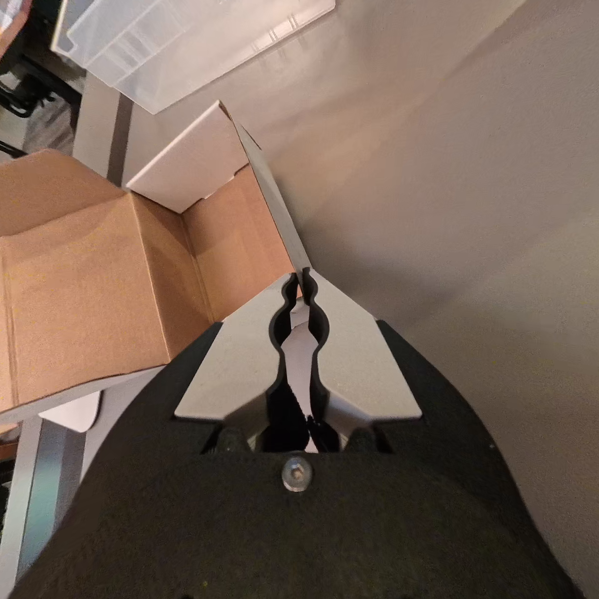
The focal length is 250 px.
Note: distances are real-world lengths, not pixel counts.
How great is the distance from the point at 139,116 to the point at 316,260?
384 millimetres

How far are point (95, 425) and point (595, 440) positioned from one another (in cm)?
41.3

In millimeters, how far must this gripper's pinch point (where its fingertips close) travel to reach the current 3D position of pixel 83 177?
169

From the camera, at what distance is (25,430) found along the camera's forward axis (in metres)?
0.365

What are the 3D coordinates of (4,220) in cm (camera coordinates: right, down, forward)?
(-21.4, -5.8, 18.2)

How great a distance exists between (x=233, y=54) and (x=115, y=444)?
0.364 meters

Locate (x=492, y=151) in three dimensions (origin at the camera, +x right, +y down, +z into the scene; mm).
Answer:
(115, -88, 150)

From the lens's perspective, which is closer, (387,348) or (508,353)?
(387,348)

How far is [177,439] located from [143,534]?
0.018 metres

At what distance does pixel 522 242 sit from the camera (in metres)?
0.136

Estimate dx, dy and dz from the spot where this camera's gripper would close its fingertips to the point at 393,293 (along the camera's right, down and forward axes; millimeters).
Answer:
(61, 11, 11)

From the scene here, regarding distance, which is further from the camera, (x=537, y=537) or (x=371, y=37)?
(x=371, y=37)

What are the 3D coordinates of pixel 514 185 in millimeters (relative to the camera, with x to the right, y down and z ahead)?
(121, -64, 142)

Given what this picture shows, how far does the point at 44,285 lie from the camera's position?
18.2 centimetres

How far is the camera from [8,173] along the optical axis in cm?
15.8

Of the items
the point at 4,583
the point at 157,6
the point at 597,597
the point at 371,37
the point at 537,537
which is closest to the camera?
the point at 537,537

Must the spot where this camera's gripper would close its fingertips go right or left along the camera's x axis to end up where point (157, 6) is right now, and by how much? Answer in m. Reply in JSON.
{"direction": "left", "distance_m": 0.128}

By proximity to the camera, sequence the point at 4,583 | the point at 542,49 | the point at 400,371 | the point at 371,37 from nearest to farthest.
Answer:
1. the point at 400,371
2. the point at 542,49
3. the point at 371,37
4. the point at 4,583

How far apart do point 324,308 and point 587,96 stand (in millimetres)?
183

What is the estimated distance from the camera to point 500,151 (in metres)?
0.148

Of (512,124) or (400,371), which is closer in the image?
(400,371)

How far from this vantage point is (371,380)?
72 mm

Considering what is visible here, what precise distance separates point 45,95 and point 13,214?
9.771ft

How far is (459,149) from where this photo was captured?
0.158m

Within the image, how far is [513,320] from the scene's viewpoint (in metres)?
0.132

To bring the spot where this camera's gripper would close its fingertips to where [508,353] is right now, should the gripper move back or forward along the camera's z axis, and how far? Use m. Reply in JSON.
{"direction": "back", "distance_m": 0.021}

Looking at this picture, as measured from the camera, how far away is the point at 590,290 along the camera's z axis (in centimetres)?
12.0
